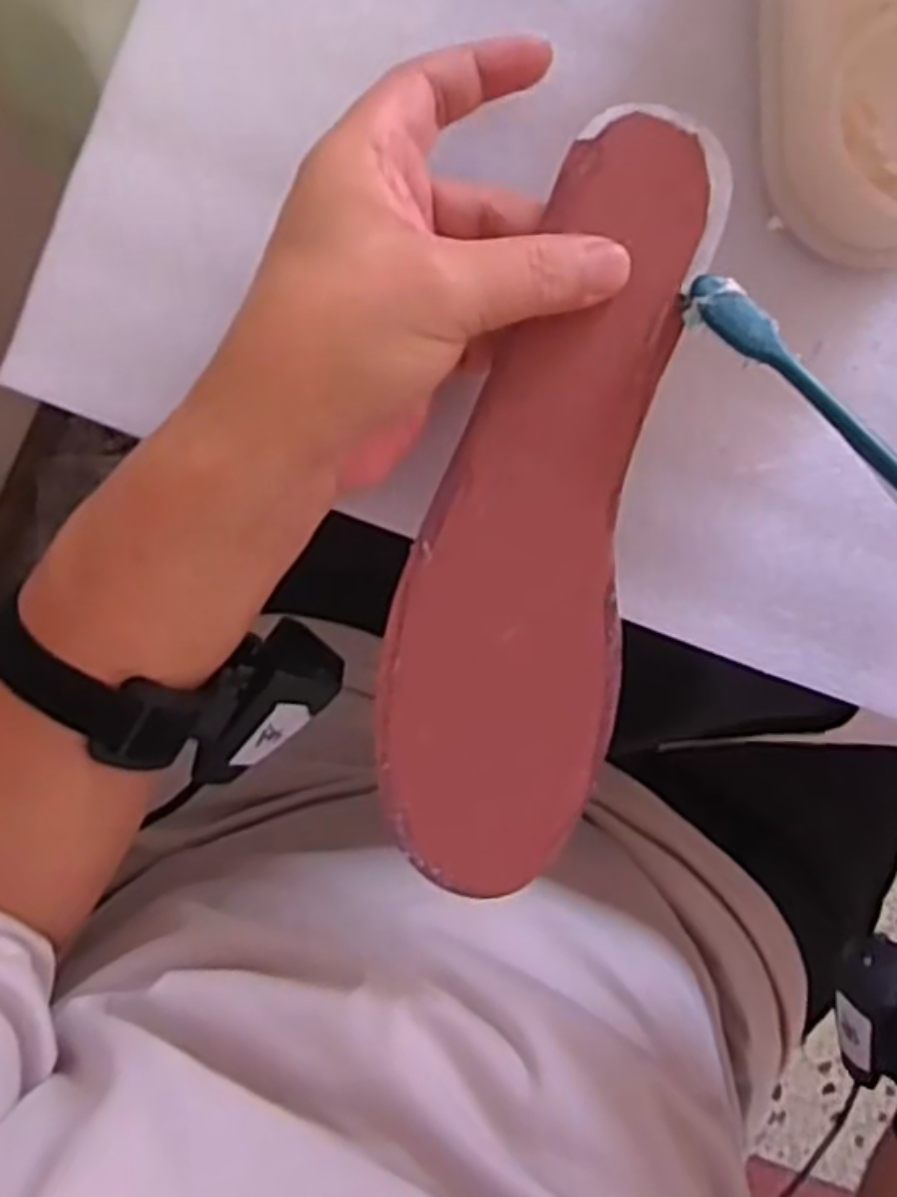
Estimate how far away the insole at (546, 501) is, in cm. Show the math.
Edges: (623, 107), (454, 891)
Physical size ≈ 25.3 cm
Apparent size = √((623 − 454)² + (891 − 107)²) = 802 px
Focal length ≈ 980 px
Depth = focal length × physical size / apparent size = 980 × 25.3 / 802 = 30.9 cm
